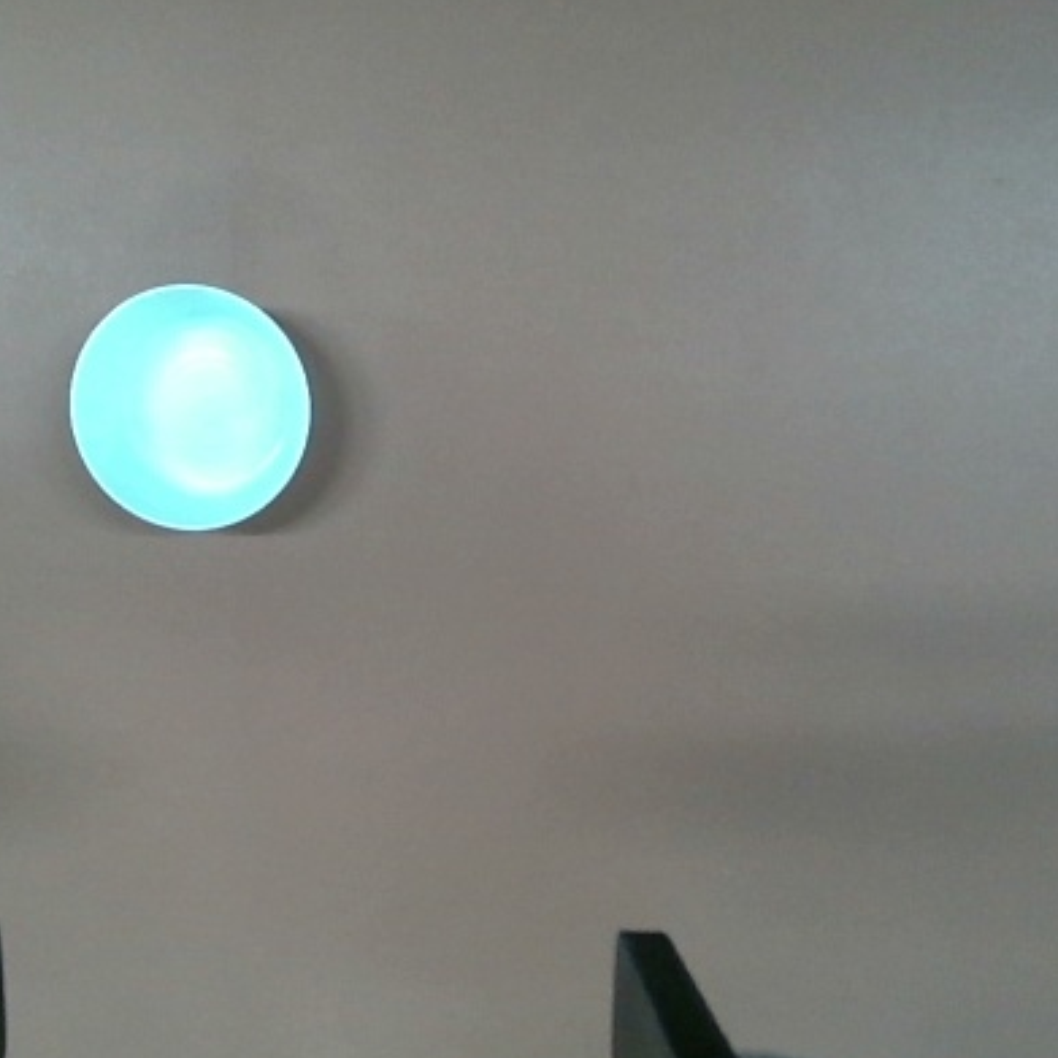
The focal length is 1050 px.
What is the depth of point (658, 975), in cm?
13.1
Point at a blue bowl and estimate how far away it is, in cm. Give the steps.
Position in the image: (188, 407)
Edges: (190, 285), (190, 531)
Size in pixels = 531 - 285 = 246 px
True size ≈ 12.3 cm
Distance = focal length · true size / size in pixels = 1050 · 12.3 / 246 = 52.5 cm
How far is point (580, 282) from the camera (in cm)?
53.4
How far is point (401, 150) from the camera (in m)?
0.528
